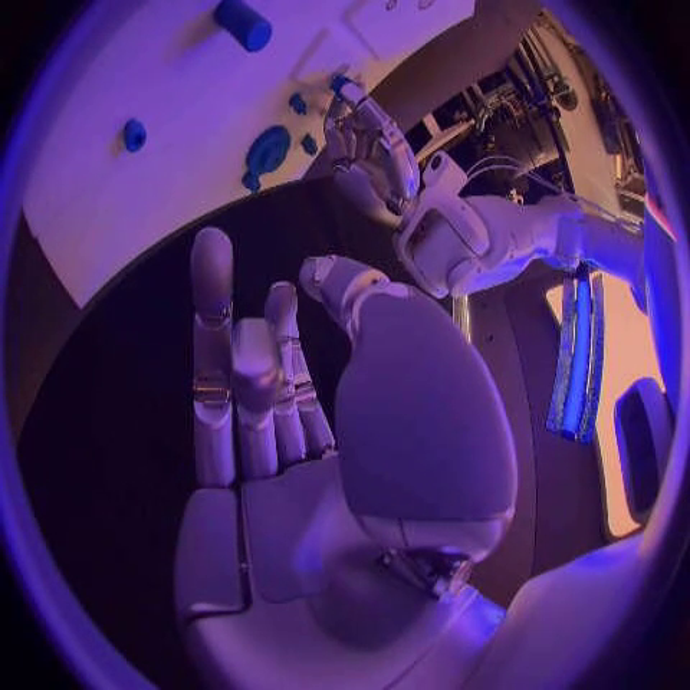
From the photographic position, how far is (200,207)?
0.177 meters

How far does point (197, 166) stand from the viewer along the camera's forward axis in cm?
12.4

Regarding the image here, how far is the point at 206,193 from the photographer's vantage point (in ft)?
0.547

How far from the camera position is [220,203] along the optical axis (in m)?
0.204

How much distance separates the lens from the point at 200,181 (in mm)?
144

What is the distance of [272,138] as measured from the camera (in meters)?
0.163

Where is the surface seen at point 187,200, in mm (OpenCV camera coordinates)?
(-165, -125, 148)

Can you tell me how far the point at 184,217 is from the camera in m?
0.165

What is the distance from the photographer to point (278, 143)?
0.174 metres

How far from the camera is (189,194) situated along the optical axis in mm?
144
